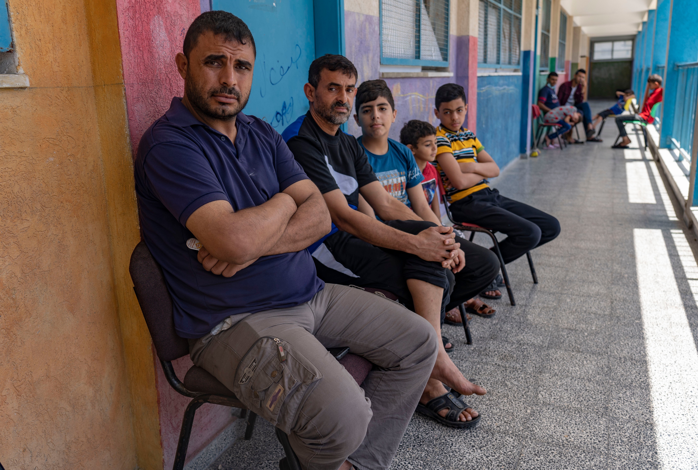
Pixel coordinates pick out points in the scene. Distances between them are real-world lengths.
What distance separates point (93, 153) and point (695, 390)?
2.63 meters

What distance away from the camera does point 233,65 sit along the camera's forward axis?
5.26 feet

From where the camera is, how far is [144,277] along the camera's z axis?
1447mm

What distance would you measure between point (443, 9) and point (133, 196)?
418cm

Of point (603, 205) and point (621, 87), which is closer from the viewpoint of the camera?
point (603, 205)

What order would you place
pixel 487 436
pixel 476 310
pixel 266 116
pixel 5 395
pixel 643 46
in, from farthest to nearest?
pixel 643 46, pixel 476 310, pixel 266 116, pixel 487 436, pixel 5 395

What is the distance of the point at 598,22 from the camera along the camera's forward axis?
19844 mm

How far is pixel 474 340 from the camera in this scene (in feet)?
9.16

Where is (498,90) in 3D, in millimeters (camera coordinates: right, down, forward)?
(2096, -2034, 7043)

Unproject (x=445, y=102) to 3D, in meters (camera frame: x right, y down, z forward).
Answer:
(0.64, -0.89, 3.35)

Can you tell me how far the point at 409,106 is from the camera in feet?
13.4

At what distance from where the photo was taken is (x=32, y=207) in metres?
1.40

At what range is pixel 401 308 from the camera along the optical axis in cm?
178

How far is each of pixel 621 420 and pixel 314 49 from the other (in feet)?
8.07

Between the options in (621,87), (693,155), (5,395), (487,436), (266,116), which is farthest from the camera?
(621,87)

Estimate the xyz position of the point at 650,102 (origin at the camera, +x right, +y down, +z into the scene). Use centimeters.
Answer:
(551, -242, 913)

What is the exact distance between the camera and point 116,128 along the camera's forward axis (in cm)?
156

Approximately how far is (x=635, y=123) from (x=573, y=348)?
13.0m

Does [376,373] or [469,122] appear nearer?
[376,373]

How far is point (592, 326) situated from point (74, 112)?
2.79 metres

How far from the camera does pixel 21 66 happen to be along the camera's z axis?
4.42ft

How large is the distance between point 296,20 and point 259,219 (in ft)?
5.60

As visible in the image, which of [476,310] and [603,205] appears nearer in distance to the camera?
[476,310]
